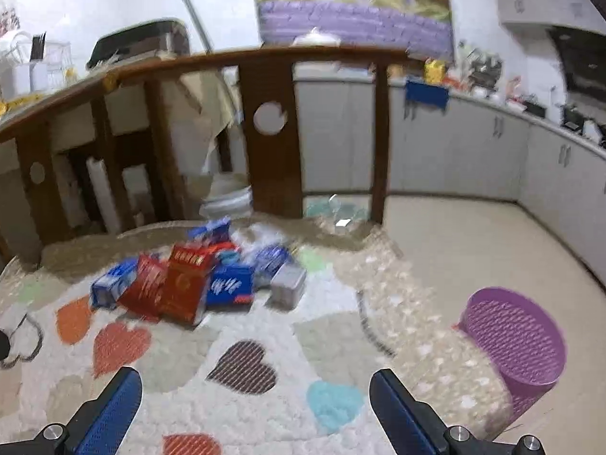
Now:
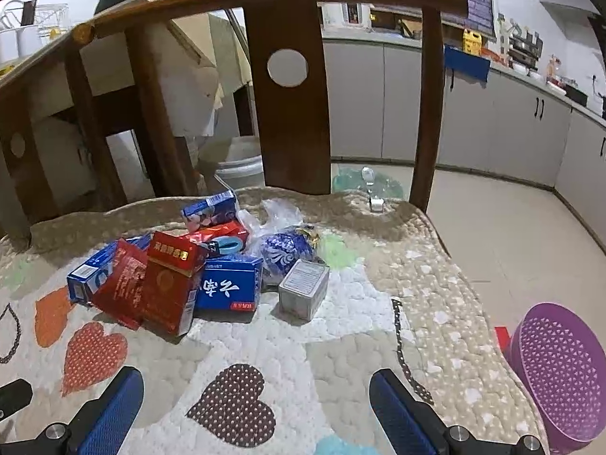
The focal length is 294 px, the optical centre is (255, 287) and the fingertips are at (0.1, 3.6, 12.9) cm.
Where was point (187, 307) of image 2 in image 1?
[200, 302]
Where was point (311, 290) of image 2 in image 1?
[294, 283]
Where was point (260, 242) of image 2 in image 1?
[252, 254]
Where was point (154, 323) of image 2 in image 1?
[173, 316]
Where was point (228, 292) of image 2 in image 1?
[230, 290]
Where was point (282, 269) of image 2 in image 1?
[270, 273]
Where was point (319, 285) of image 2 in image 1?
[299, 280]
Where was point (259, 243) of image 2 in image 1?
[252, 255]
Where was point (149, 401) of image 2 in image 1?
[174, 372]
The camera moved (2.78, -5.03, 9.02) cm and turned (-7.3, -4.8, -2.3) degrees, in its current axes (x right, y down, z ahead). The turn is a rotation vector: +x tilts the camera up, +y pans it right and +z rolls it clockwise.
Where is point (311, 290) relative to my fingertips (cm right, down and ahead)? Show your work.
Match in image 1: (294, 283)
Lens distortion: small
With the camera's turn undone = (294, 283) rotated by (7.3, 4.8, 2.3) degrees = (321, 247)
Shift in y = 247 - 290 = -43 px
Pixels from centre = 247 - 287 = -40 px
Depth = (focal length × move down - pixels from centre × move ahead) / shift = (294 × (-5.03) - (-40) × 9.02) / (-43) = (-1478.82 - (-360.8)) / (-43) = -1118.02 / (-43) = 26.0 cm
Right of the camera = (x - centre x) × depth / focal length = (311 - 255) × 26.0 / 294 = 5.0 cm
Down from the camera = (y - centre y) × depth / focal length = (290 - 287) × 26.0 / 294 = 0.3 cm
Offset = (right, down, depth) - fingertips = (5.0, 0.3, 26.0) - (0.1, 3.6, 12.9) = (4.9, -3.3, 13.1) cm
Between the fingers? no
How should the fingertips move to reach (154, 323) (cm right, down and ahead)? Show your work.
Match in image 1: (173, 316)
Lens distortion: small
With the camera's turn undone = (173, 316) rotated by (7.3, 4.8, 2.3) degrees = (199, 275)
Shift in y = 275 - 323 = -48 px
Pixels from centre = 275 - 287 = -12 px
Depth = (focal length × move down - pixels from centre × move ahead) / shift = (294 × (-5.03) - (-12) × 9.02) / (-48) = (-1478.82 - (-108.24)) / (-48) = -1370.58 / (-48) = 28.6 cm
Right of the camera ≈ -10.3 cm
Down from the camera ≈ 3.7 cm
Offset = (right, down, depth) - fingertips = (-10.3, 3.7, 28.6) - (0.1, 3.6, 12.9) = (-10.4, 0.1, 15.7) cm
Between the fingers? no
